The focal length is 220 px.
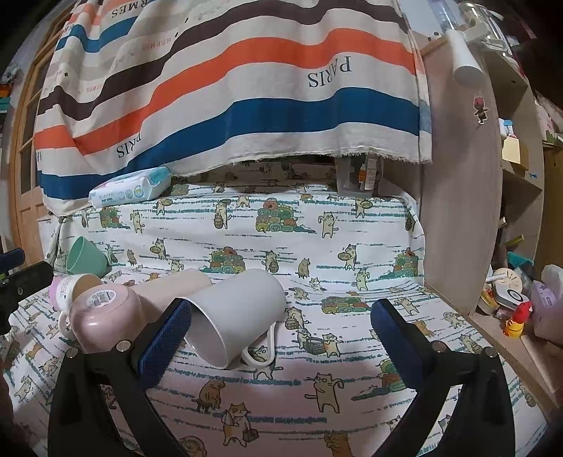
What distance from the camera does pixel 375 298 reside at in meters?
0.33

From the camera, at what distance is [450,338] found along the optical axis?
0.20 meters

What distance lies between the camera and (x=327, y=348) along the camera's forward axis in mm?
227

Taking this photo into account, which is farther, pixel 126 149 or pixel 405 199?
pixel 126 149

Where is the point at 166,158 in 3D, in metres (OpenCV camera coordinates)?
(-0.270, -0.185, 0.434)

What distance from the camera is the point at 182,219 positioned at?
0.39 meters

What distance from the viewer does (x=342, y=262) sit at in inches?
16.59

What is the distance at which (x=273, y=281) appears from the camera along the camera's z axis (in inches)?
9.92

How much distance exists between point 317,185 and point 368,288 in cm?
25.4

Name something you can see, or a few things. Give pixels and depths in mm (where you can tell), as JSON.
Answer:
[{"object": "grey mug", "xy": [236, 313], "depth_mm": 194}, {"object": "wooden panel", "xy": [465, 176]}, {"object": "pink mug", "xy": [106, 316], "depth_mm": 124}]

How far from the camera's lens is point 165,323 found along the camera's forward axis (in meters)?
0.08

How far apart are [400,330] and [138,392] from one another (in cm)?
10.0

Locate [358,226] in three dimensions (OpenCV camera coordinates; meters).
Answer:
(0.150, -0.020, 0.407)

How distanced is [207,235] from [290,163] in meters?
0.28

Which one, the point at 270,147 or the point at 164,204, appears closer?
the point at 270,147

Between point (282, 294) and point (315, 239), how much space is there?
0.601 ft

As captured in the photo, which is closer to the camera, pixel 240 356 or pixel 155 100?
pixel 240 356

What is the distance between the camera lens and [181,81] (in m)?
0.34
